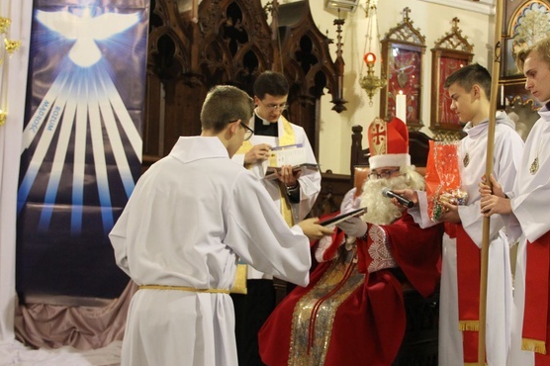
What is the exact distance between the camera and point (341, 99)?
8.26 metres

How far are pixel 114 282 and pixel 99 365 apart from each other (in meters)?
0.67

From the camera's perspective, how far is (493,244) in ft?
12.9

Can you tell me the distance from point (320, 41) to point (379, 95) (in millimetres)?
2319

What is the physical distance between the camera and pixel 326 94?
9.19 m

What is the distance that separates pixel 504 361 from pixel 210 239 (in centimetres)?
194

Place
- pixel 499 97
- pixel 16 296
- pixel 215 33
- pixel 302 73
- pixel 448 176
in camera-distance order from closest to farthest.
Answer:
pixel 448 176 → pixel 16 296 → pixel 215 33 → pixel 302 73 → pixel 499 97

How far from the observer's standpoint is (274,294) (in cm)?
486

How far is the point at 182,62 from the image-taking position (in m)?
6.63

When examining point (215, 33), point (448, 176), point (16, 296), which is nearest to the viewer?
point (448, 176)

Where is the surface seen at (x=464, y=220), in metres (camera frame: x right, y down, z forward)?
(0.99, 0.19, 3.90)

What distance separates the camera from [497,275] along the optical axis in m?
3.93

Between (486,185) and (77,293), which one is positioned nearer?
(486,185)

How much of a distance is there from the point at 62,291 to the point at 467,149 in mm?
3002

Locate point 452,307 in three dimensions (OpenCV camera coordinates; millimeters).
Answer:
(955, 668, 3989)

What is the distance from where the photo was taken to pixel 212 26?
6825 mm

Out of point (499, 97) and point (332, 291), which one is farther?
point (499, 97)

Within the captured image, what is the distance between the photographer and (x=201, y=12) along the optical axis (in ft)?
22.1

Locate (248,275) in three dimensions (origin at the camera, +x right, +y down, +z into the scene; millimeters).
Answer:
(-162, 573, 4647)

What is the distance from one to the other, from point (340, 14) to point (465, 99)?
590 centimetres

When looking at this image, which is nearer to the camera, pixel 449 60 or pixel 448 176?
pixel 448 176

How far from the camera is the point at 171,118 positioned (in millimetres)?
6986

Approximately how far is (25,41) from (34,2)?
0.31m
